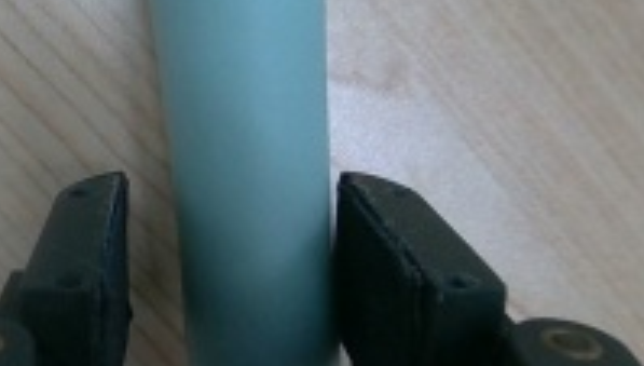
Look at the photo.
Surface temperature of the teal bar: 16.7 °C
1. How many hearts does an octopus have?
Three
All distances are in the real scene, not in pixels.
2. Please determine how far apart the spot at (x=279, y=89) and the spot at (x=76, y=17) are. Tell me briefly.
About 0.040 m.
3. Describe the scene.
A smooth, pale blue-green bar runs down the middle of the view, between two black gripper fingers. The right finger is against or very near it, while there is a gap on the left. Behind them is a light surface with a wood-like grain.
4. Estimate how far the pale green handle at pixel (x=244, y=66) lies from the spot at (x=380, y=299) in the physical scene. Tell me briefly.
Roughly 0.031 m.
5. 0.03 m: is the spot at (x=279, y=89) farther than that from the camera? Reply YES or NO.
YES
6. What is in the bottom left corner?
A black gripper finger
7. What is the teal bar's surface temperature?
The teal bar's surface temperature is 16.7 °C.
8. If I'm looking through this camera, how far away is the pale green handle at pixel (x=244, y=66)? Tell me briefly.
About 0.080 m from the camera.
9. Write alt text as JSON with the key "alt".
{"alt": "Close-up of a pale teal bar between two black gripper fingers over a light wood-grain surface"}
